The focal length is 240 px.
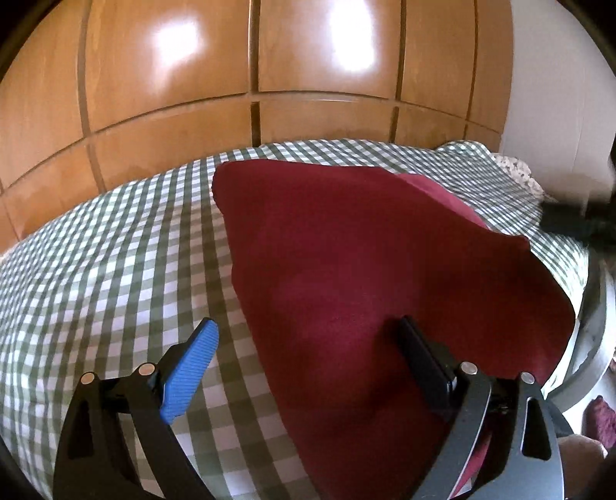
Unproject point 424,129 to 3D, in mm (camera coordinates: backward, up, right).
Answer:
(-642, 425, 386)

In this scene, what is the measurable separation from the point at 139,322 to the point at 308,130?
52.8 centimetres

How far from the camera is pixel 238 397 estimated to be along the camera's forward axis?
11.9 cm

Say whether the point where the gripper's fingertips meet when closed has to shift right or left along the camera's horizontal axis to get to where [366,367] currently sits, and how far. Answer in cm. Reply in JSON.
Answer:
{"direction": "right", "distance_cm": 2.6}

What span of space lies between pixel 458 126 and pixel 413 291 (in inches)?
36.67

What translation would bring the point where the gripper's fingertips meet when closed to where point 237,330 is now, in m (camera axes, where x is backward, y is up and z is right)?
(-0.027, -0.017, -0.050)

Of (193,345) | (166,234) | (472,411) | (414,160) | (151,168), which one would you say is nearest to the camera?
(472,411)

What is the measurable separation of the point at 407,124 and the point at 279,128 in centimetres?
40.6

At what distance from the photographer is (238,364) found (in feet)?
0.449

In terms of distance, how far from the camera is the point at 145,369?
64 mm

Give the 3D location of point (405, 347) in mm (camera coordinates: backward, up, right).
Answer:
(-97, -41, 44)

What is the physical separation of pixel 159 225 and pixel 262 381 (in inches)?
9.67

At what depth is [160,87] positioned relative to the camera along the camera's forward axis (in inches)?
12.29

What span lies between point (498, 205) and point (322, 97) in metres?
0.466

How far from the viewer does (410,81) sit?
1.668 feet

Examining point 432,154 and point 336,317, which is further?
point 432,154

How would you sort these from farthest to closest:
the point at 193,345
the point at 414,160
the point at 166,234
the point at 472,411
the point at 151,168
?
the point at 414,160, the point at 151,168, the point at 166,234, the point at 193,345, the point at 472,411

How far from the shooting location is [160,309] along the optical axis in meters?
0.164

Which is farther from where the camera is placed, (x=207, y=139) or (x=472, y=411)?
(x=207, y=139)

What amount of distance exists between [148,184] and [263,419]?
1.408ft

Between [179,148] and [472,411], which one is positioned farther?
[179,148]

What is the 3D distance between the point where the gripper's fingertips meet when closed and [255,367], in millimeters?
49

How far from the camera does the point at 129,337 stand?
0.455 ft

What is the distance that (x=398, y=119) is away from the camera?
58.3 centimetres

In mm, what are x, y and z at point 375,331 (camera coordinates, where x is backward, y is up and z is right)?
(-108, -36, 32)

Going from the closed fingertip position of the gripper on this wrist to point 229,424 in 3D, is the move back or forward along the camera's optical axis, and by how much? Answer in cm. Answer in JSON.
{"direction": "back", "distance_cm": 2.7}

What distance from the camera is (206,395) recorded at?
117 millimetres
